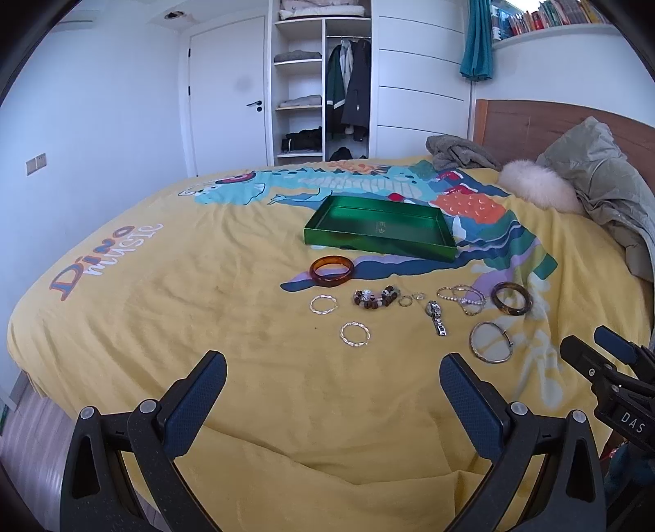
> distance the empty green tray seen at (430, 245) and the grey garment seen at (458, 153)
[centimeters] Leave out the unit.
71.0
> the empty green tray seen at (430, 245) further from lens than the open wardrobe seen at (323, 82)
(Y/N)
N
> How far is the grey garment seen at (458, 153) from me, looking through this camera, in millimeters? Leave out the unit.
865
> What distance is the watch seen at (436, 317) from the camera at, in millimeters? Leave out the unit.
338
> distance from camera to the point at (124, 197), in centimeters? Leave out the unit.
140.2
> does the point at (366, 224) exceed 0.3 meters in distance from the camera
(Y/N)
Y
